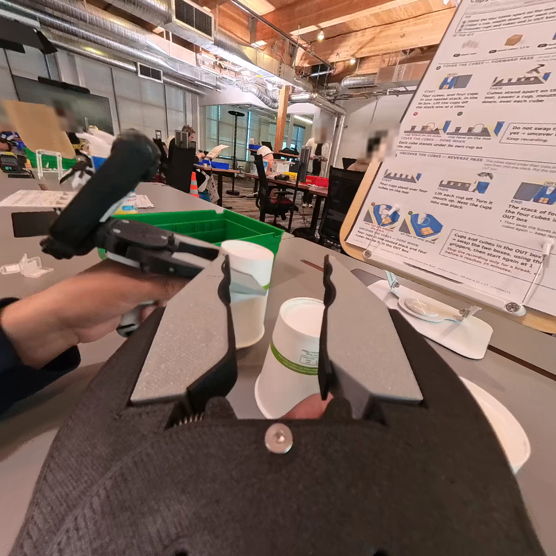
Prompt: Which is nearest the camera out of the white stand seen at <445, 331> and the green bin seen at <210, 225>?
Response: The white stand is nearer.

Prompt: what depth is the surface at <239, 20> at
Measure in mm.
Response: 4452 mm, roughly.

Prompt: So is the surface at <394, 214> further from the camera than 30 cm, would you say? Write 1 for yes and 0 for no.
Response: 1

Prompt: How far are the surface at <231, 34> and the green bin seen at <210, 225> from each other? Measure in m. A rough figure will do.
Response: Best guess: 5.47 m.

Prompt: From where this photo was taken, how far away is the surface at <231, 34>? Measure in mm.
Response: It's 4103 mm away.

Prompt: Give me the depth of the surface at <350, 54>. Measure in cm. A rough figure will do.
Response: Roughly 472 cm from the viewpoint.

